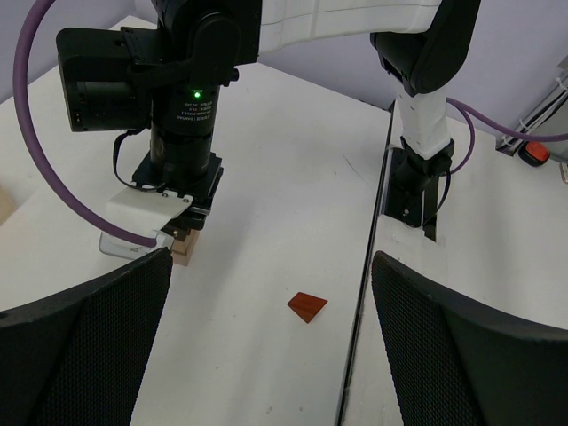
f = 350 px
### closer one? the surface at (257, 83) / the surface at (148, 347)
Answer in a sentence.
That would be the surface at (148, 347).

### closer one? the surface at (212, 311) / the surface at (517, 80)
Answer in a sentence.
That would be the surface at (212, 311).

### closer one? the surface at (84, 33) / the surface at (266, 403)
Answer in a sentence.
That would be the surface at (84, 33).

